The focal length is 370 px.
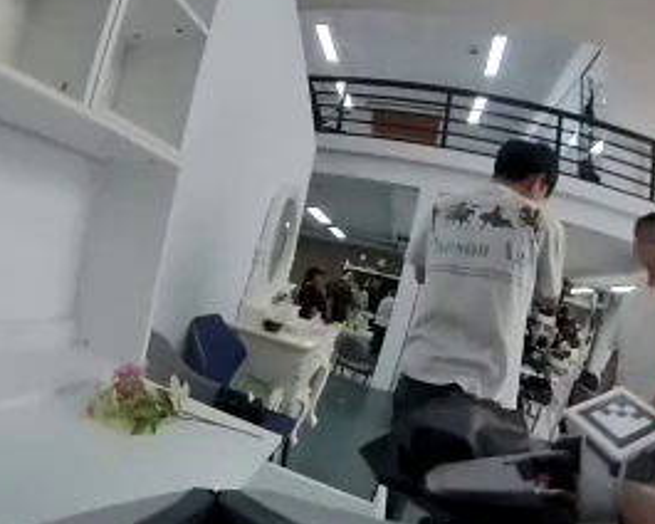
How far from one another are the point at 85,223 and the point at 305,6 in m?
5.379

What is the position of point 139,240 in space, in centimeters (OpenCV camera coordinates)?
(-42.7, -5.8, 78.6)

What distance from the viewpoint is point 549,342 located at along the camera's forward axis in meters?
4.416

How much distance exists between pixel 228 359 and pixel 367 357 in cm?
310.6

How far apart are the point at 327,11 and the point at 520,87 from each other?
10.261ft

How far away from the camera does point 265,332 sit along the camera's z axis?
1880mm

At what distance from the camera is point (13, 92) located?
0.397m

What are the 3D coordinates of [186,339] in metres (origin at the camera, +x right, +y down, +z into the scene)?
(-0.580, 0.325, 1.453)

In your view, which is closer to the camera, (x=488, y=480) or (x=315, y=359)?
(x=488, y=480)

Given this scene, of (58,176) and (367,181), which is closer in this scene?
(58,176)

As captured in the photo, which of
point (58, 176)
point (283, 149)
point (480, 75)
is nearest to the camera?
point (58, 176)

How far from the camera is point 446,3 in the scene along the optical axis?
4709mm

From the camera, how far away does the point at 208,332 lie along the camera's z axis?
1.547 m

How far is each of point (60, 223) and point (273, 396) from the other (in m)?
1.426

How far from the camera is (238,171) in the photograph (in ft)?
5.358

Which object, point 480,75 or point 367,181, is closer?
point 367,181

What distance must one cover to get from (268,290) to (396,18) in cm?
507.8

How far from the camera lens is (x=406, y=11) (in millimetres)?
4796

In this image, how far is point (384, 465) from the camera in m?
0.294

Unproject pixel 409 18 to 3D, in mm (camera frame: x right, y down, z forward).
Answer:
(1358, -3582, 5306)

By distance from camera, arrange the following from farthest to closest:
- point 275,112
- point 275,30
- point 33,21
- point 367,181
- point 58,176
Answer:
1. point 367,181
2. point 275,112
3. point 275,30
4. point 58,176
5. point 33,21

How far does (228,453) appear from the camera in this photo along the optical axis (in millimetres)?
579

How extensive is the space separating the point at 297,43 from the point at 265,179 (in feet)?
2.822
